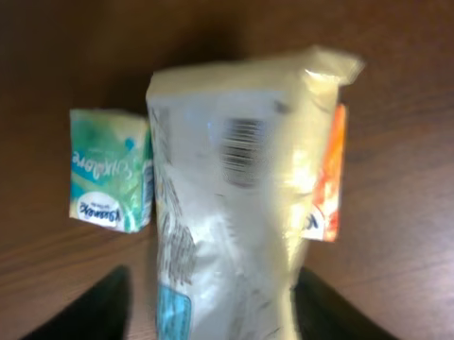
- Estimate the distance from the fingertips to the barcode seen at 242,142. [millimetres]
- 62mm
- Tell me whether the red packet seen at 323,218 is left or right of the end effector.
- right
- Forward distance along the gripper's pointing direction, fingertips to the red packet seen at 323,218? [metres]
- 0.067m
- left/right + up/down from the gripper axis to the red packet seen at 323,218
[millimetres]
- 60mm to the right; 21mm down
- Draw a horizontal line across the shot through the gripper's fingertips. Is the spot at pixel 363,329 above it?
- no
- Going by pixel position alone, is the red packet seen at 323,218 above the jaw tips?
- yes
